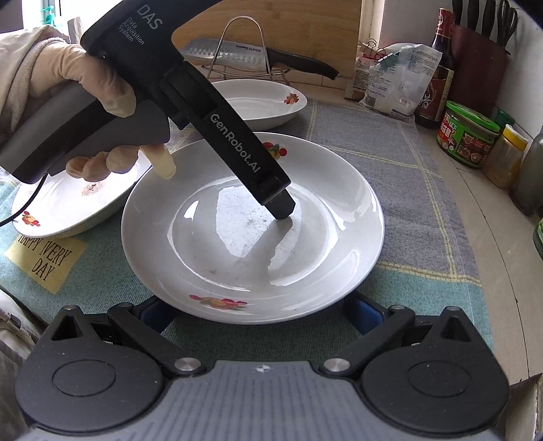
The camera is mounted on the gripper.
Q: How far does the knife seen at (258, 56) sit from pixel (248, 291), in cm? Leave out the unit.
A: 39.8
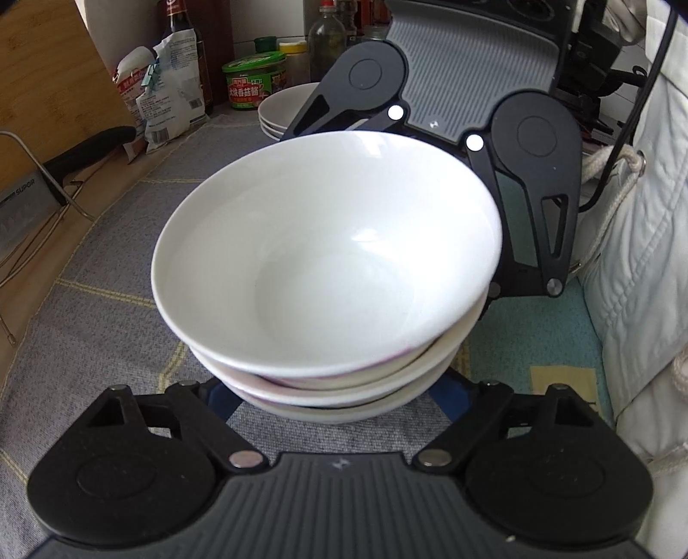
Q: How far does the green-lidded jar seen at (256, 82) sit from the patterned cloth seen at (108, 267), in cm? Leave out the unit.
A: 34.6
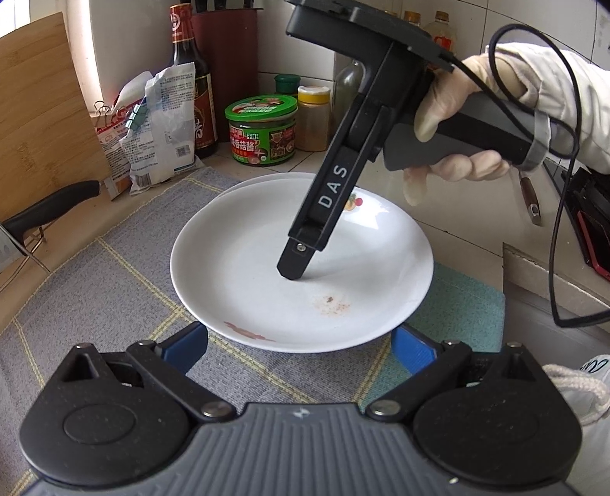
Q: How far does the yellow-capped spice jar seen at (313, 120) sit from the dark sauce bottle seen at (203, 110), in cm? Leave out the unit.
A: 15.9
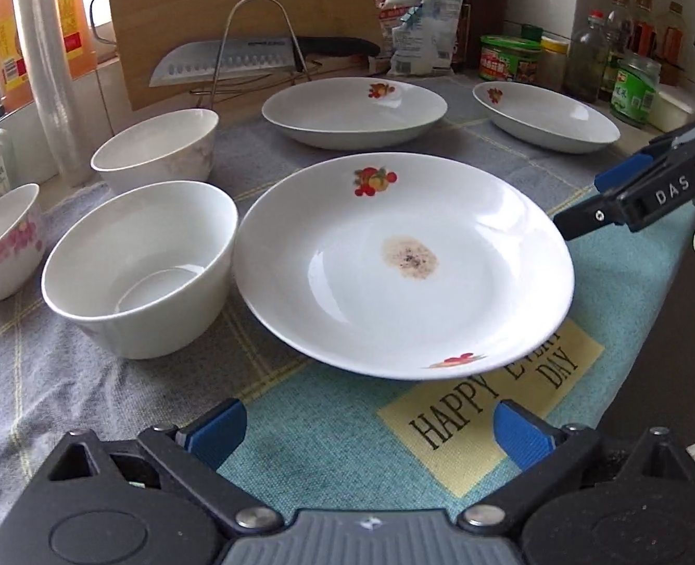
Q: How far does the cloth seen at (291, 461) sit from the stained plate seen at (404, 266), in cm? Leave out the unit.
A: 12.3
